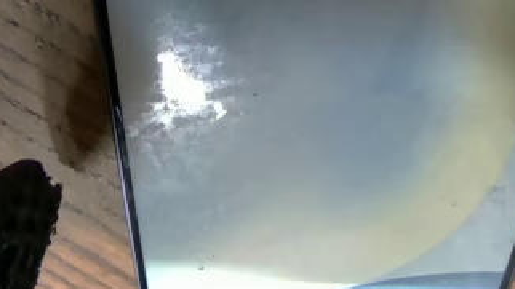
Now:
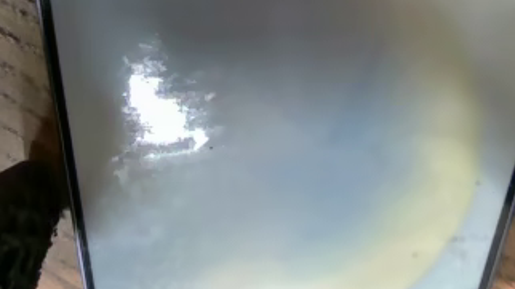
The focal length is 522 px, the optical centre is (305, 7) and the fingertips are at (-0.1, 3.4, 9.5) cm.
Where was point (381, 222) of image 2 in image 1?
[422, 168]
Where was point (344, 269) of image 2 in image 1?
[383, 214]
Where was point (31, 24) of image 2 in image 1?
out of view
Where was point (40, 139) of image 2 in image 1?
[83, 88]
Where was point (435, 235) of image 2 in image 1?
[475, 184]
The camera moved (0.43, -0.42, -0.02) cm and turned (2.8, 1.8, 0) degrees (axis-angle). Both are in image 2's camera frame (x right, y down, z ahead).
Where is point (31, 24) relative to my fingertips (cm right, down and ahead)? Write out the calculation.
Same point in image 1: out of view, so can't triangulate
Depth ≈ 8.2 cm
Right of the camera = (x - centre x) · depth / focal length = (31 - 305) · 8.2 / 522 = -4.3 cm
Down from the camera = (y - centre y) · depth / focal length = (24 - 7) · 8.2 / 522 = 0.3 cm
Offset = (right, down, depth) - fingertips = (-4.3, 0.3, 8.2) - (-0.1, 3.4, 9.5) = (-4.2, -3.1, -1.3) cm
If I closed now, would that point be between the fingertips? no
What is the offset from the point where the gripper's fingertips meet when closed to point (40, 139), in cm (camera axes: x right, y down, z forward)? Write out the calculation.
Same point in image 1: (83, 88)
Lens distortion: small
Without the rotation = (83, 88) rotated by (-2.8, -1.8, 0) degrees = (61, 116)
Shift in y = 116 - 139 = -23 px
Pixels from centre = 116 - 7 = 109 px
Depth = (focal length · move down - pixels from centre · move ahead) / shift = (522 · (-0.42) - 109 · (-0.02)) / (-23) = (-219.24 - (-2.18)) / (-23) = -217.06 / (-23) = 9.4 cm
Right of the camera = (x - centre x) · depth / focal length = (40 - 305) · 9.4 / 522 = -4.8 cm
Down from the camera = (y - centre y) · depth / focal length = (139 - 7) · 9.4 / 522 = 2.4 cm
Offset = (right, down, depth) - fingertips = (-4.8, 2.4, 9.4) - (-0.1, 3.4, 9.5) = (-4.7, -1.0, -0.1) cm
If I closed now, would that point be between the fingertips? maybe
